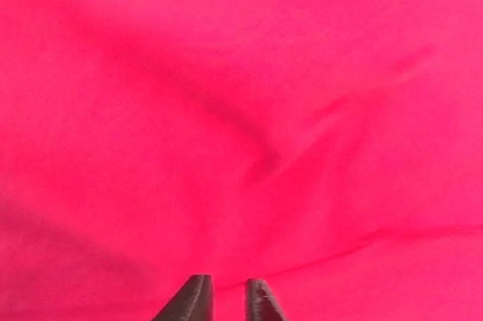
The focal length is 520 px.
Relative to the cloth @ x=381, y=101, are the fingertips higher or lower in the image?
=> lower
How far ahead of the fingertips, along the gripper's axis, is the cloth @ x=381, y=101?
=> 107mm
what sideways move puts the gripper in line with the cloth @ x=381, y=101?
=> 65mm right
